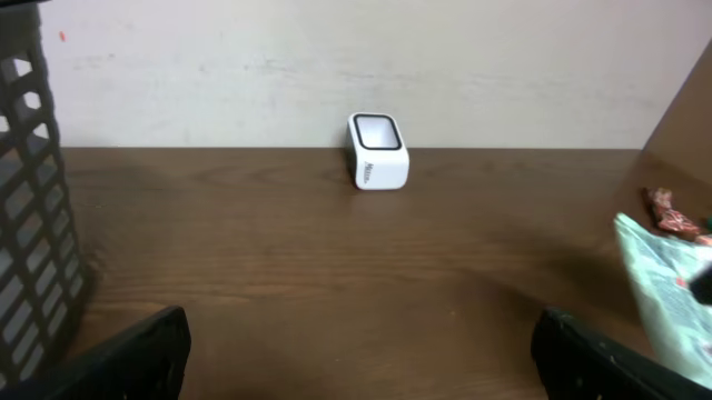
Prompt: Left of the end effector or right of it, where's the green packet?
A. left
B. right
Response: B

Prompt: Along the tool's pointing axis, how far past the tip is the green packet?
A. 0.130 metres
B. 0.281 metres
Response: A

